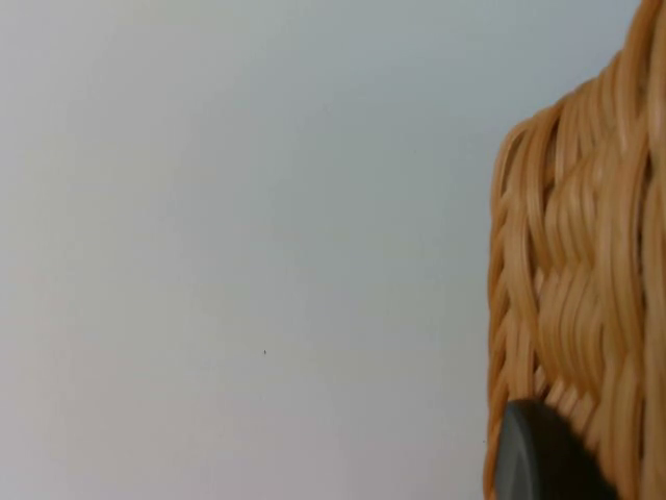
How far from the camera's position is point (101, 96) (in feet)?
0.764

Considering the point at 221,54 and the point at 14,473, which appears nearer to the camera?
the point at 14,473

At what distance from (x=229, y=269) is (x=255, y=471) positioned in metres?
0.075

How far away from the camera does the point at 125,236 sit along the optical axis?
22.9 cm

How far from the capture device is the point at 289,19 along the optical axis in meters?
0.271

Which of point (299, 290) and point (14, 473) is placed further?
point (299, 290)

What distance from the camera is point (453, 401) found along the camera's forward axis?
0.269 meters

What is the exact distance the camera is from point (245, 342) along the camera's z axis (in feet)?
0.790

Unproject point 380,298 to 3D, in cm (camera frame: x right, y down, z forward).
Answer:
(1.8, 1.5, 26.6)

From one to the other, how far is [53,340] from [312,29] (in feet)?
0.532

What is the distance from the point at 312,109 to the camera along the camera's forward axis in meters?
0.268

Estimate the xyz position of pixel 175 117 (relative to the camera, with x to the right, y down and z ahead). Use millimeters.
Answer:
(-61, -55, 243)

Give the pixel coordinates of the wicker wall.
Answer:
(583, 292)

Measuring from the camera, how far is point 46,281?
216 mm

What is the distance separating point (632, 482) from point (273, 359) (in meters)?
0.167

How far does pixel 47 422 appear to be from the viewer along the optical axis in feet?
0.689

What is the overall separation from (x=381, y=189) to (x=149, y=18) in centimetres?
11.3
